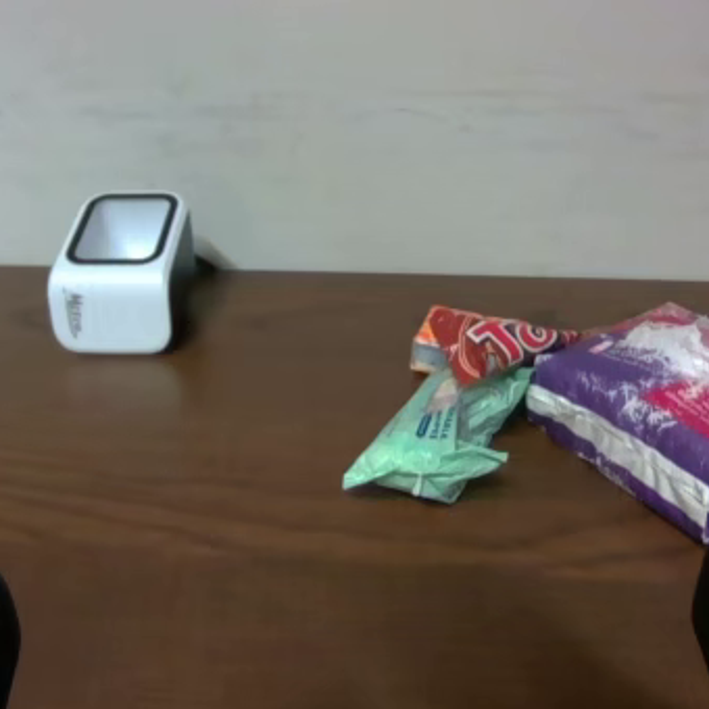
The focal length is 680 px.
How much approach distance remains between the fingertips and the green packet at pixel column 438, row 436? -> ~230 mm
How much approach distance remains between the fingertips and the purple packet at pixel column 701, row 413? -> ~216 mm
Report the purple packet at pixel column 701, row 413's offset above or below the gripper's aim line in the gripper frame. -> down 82 mm
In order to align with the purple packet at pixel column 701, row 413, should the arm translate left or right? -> right
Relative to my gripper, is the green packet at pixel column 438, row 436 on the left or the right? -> right
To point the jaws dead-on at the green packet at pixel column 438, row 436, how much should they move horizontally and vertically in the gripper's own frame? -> right 50 mm and down 102 mm
